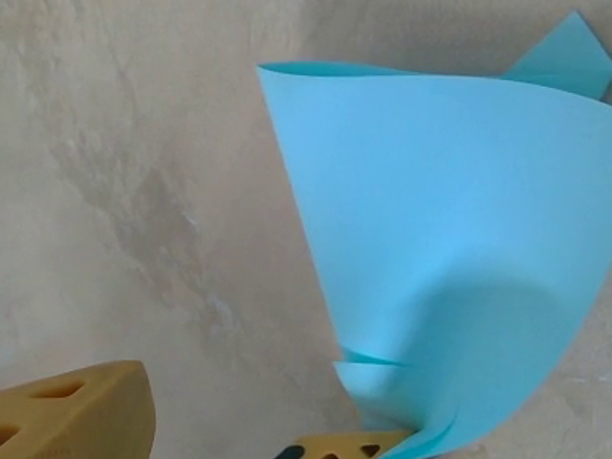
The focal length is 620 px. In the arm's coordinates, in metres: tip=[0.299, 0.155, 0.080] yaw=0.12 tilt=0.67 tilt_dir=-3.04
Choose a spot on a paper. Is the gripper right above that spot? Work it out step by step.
Paper: at (458, 220)
Going straight down, the gripper lands at: (574, 221)
Gap right in the picture ≈ -0.027 m
Gap up in the picture ≈ -0.008 m
Picture right, in the arm's axes = (cos(yaw), sin(yaw)) = (cos(0.12), sin(0.12)) = (0.993, 0.120)
Picture up, in the arm's axes = (-sin(yaw), cos(yaw)) = (-0.120, 0.993)
Move = gap right × picture right + gap up × picture up = -0.027 × (0.993, 0.120) + (-0.008) × (-0.120, 0.993) = (-0.026, -0.011) m
Goal = tip + move = (0.299, 0.155) + (-0.026, -0.011) = (0.273, 0.144) m
Distance to move = √((-0.026)² + (-0.011)²) = 0.028 m
Lined up (within 0.02 m)? 0.028 ≥ 0.02, so no
